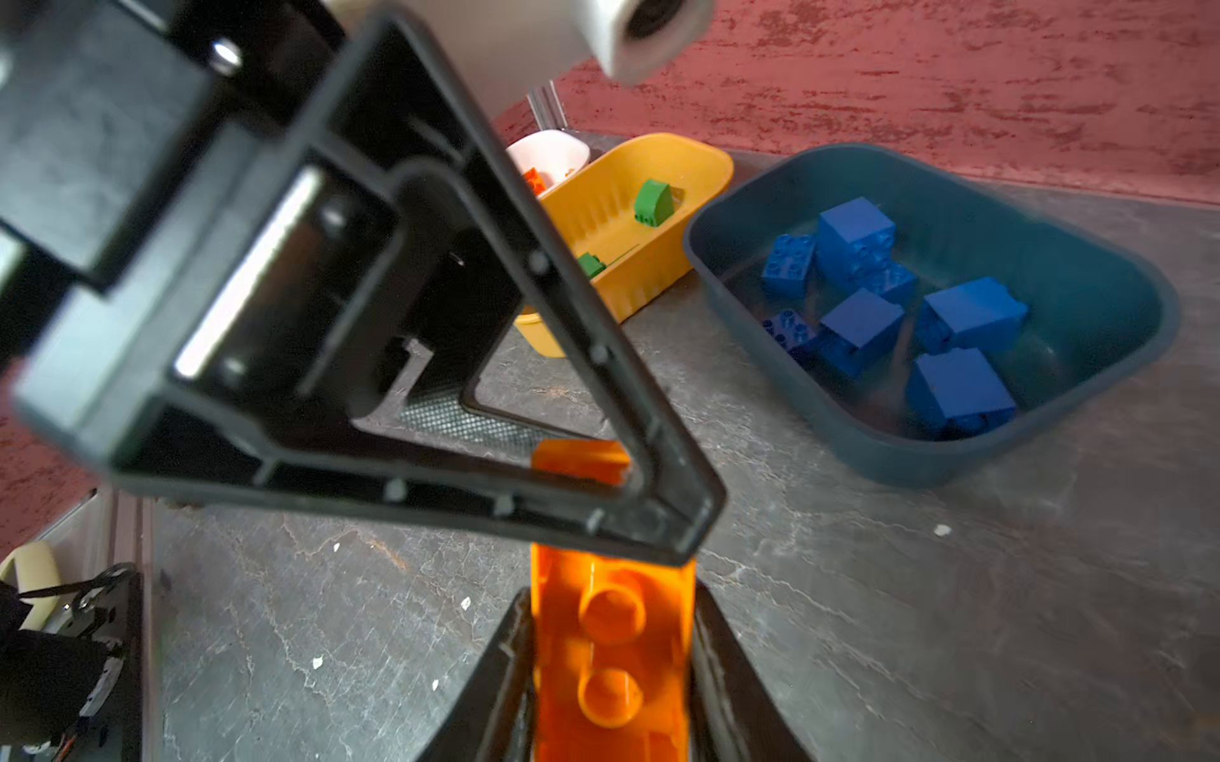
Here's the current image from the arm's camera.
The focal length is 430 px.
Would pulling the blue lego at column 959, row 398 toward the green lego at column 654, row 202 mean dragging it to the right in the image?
no

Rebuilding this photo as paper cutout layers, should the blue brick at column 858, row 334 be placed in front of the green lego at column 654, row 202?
yes

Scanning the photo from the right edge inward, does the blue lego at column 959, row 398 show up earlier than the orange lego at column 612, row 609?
yes

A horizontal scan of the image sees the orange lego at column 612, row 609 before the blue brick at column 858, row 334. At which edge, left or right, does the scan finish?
right

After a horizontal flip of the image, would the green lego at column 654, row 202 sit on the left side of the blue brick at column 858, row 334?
no

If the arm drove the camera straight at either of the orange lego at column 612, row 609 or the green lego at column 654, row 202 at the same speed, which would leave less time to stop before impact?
the orange lego

